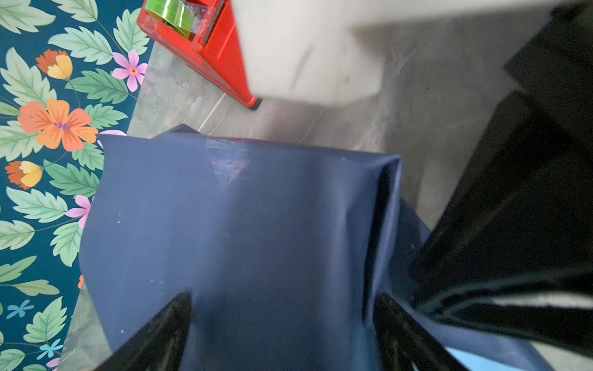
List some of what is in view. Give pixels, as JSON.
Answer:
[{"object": "dark paper", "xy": [244, 231]}]

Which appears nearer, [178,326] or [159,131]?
[178,326]

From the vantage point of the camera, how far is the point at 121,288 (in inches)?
5.07

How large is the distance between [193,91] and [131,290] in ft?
0.73

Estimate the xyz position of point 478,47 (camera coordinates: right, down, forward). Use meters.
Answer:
(0.108, -0.073, 0.116)

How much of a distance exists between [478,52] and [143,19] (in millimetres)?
279

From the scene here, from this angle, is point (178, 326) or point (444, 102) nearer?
point (178, 326)

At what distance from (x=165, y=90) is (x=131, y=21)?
0.17 meters

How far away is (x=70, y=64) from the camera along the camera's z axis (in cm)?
31.6

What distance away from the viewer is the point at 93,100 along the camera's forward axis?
1.134ft

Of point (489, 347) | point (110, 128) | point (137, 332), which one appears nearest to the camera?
point (137, 332)

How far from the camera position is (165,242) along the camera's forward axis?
0.380ft

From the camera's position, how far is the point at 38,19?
0.930 feet

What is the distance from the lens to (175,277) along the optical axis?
0.10 m

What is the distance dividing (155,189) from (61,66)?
357mm

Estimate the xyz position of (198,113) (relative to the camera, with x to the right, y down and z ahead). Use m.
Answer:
(-0.104, -0.083, 0.252)

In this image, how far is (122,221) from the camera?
5.64 inches

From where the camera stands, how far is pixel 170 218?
117mm
